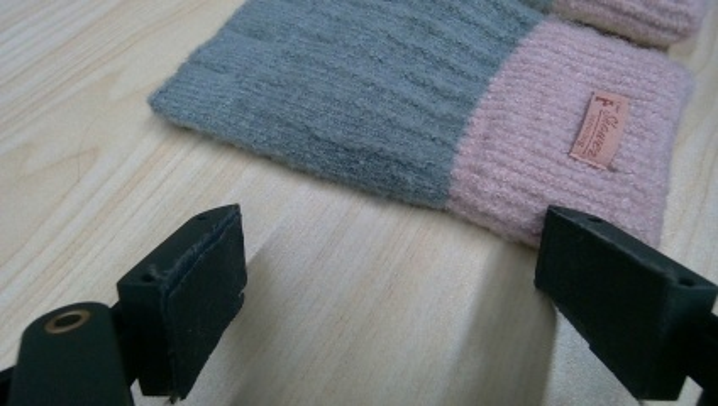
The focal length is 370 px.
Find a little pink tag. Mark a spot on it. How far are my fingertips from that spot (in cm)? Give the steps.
Where the fingertips would meet: pixel (390, 227), depth ~ 11.4 cm
Little pink tag: pixel (595, 149), depth ~ 10.9 cm
Ahead = object depth - fingertip depth = 10.9 - 11.4 = -0.5 cm
Right of the fingertips ~ 6.1 cm
Down from the fingertips ~ -2.3 cm
Total distance = sqrt(ahead**2 + right**2 + down**2) = sqrt((-0.5)**2 + 6.1**2 + (-2.3)**2) = 6.5 cm
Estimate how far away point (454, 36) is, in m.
0.133
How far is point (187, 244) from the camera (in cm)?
6.9
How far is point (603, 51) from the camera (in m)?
0.129
